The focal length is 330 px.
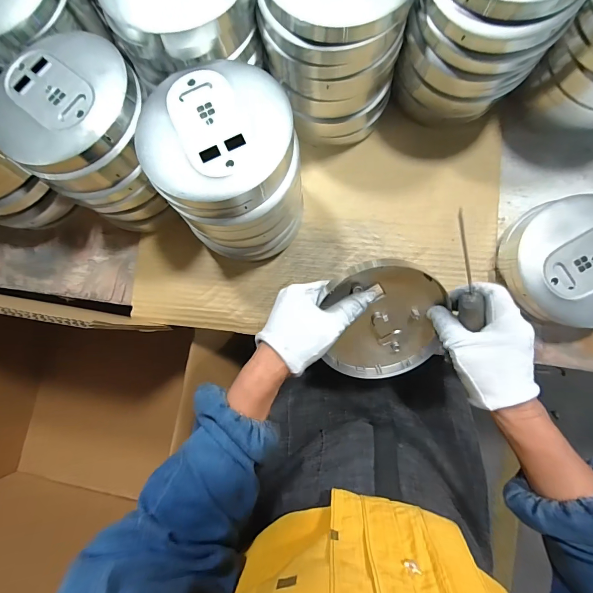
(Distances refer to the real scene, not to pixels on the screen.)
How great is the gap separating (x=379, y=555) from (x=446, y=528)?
6.5 centimetres

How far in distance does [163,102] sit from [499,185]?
0.39 metres

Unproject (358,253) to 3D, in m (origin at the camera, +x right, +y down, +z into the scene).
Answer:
(0.077, -0.054, 0.410)

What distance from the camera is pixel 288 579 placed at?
21.9cm

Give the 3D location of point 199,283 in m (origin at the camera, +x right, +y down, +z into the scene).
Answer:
(-0.125, -0.016, 0.423)

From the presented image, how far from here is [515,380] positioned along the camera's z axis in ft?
0.94

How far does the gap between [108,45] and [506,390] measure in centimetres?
47.0

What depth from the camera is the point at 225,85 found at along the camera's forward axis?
0.28 metres

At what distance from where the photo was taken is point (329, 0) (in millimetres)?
270

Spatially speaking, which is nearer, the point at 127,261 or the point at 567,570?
the point at 567,570

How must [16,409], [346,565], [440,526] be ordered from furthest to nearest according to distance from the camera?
1. [16,409]
2. [440,526]
3. [346,565]

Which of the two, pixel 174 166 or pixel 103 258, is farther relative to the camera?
pixel 103 258

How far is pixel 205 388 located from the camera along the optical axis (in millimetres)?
317

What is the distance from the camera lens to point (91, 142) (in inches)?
11.13

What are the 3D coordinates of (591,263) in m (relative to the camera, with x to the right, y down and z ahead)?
(0.297, -0.034, 0.331)

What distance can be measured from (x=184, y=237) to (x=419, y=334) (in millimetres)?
308

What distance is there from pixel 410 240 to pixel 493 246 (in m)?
0.10

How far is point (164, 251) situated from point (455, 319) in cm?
35.3

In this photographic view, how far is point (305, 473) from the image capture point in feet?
1.22

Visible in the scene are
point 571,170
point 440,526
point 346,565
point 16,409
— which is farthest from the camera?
point 16,409

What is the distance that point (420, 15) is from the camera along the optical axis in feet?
0.96

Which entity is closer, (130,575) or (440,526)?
(130,575)

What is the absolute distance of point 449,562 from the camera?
0.23 meters
